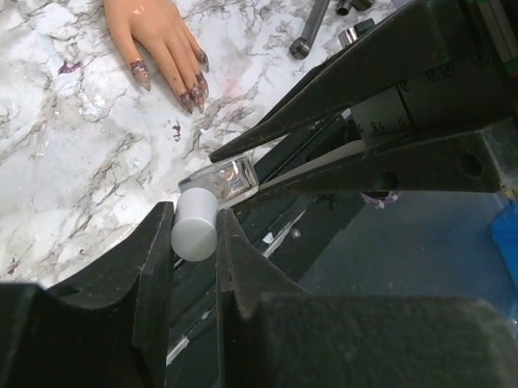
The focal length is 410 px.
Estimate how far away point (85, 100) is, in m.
0.42
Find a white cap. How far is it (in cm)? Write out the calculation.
Location: (194, 231)
Edges: (175, 223), (215, 225)
Apparent span = √((215 − 175)² + (225 − 223)²) = 40 px
Actual span ≈ 1.3 cm
Distance = focal length × actual span / apparent span = 410 × 1.3 / 40 = 13.3 cm
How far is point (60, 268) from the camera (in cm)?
38.4
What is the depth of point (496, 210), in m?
0.79
